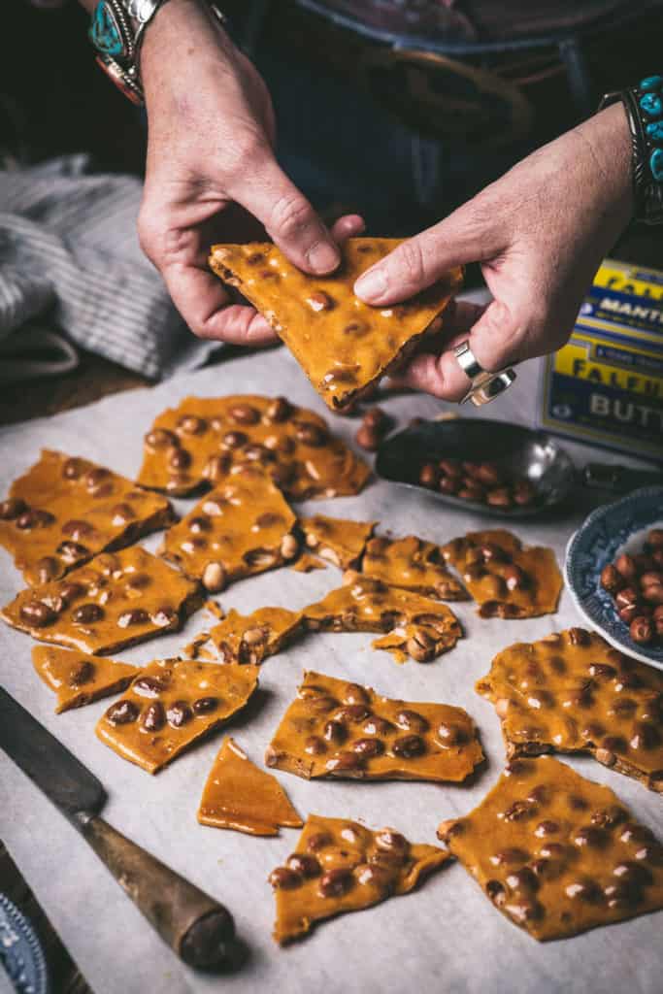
**Question:** how far between the wooden knife handle @ (165, 899) and the silver ring @ (481, 377)
**Answer:** roughly 266mm

**Question:** Please check if the wooden knife handle @ (165, 899)'s width goes beyond 38mm. (Y/N)
**Answer:** N

**Question:** Does the triangular brittle shard @ (333, 313) or the wooden knife handle @ (165, 899) sit farther from the camera?
**Answer:** the triangular brittle shard

